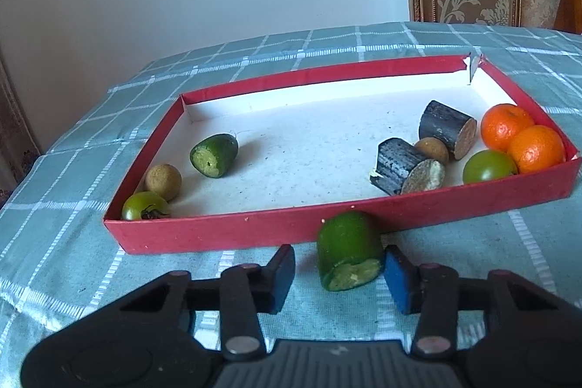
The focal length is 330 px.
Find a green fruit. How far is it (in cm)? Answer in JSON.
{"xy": [213, 155], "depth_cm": 22.2}
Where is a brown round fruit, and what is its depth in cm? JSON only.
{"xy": [162, 178], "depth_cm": 21.0}
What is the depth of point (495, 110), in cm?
22.3
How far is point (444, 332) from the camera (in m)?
0.064
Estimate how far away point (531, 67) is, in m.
0.378
